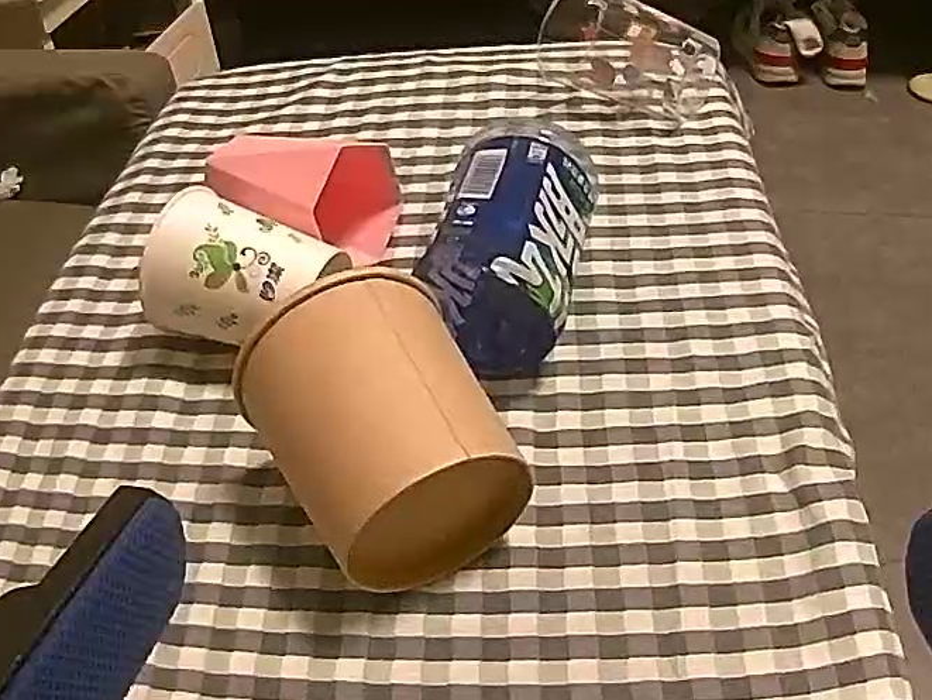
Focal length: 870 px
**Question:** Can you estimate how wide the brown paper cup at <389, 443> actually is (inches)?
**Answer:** 2.9 in.

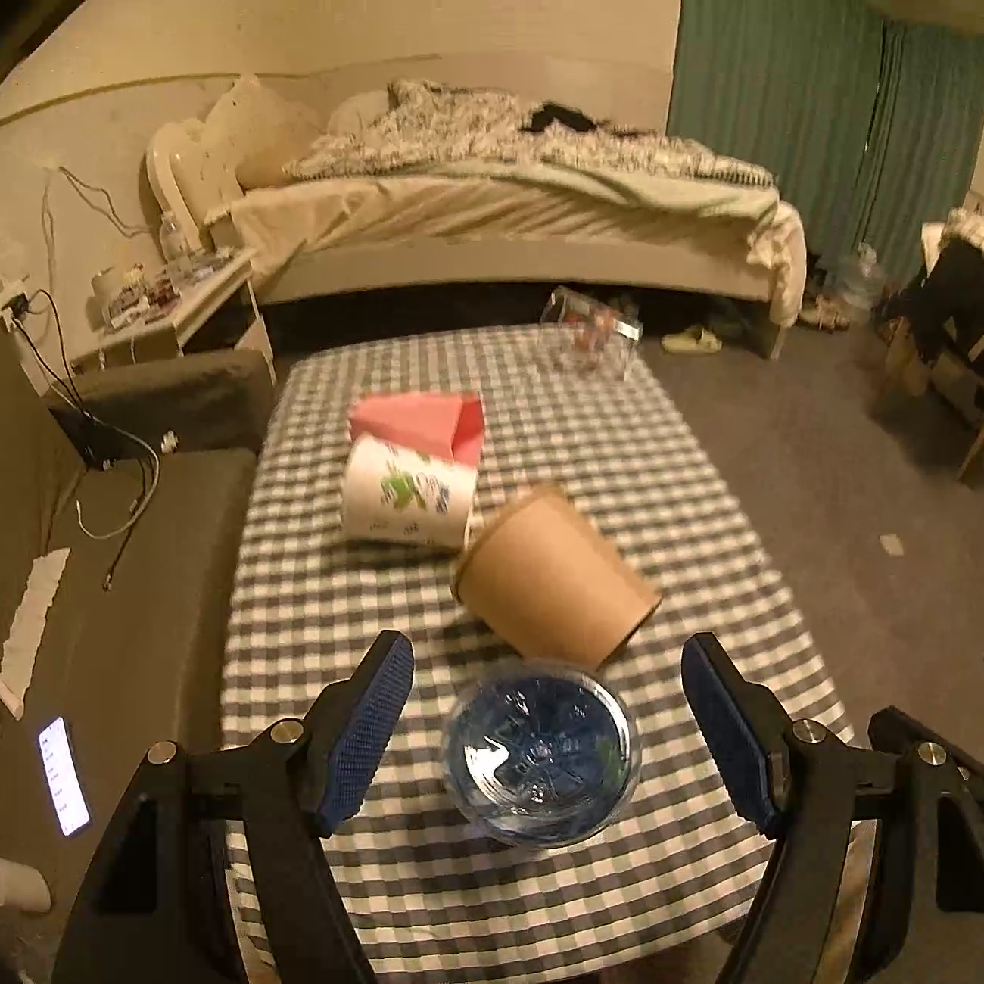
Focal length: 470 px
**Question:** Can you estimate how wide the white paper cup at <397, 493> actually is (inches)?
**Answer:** 2.3 in.

